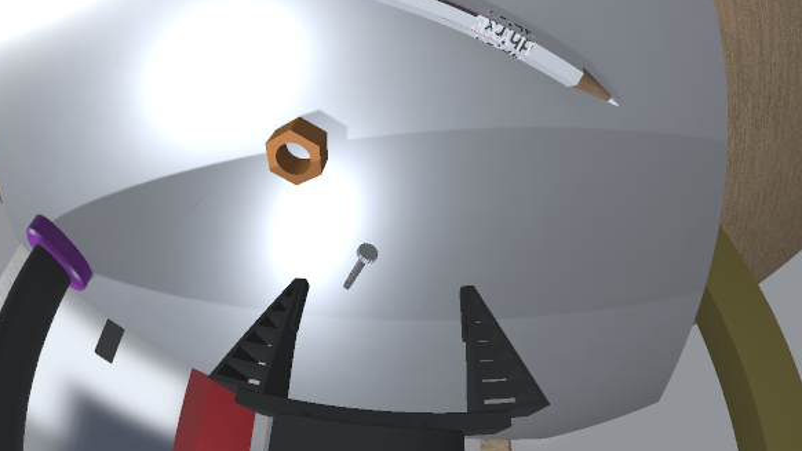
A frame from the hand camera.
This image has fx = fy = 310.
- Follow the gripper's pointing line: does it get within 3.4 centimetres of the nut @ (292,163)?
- No
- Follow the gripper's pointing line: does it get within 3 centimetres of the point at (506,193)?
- No
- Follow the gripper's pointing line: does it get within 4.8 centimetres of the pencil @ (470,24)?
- No
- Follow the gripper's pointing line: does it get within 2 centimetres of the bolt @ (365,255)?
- Yes
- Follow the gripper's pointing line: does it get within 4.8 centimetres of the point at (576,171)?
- No
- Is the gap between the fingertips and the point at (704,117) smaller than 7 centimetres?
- No
